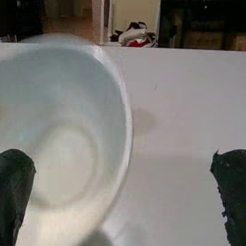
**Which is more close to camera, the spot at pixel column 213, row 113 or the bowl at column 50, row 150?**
the bowl at column 50, row 150

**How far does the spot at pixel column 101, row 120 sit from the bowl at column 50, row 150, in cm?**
~5.3 cm

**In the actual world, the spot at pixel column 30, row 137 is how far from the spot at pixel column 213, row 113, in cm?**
~27.8 cm

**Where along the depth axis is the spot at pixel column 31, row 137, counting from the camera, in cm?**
~23.0 cm

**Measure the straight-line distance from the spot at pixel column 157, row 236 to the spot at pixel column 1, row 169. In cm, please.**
~17.8 cm

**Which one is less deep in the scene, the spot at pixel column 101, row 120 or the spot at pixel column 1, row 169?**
the spot at pixel column 1, row 169

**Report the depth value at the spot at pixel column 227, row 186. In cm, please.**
~9.0 cm

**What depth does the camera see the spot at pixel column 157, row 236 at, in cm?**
~22.5 cm

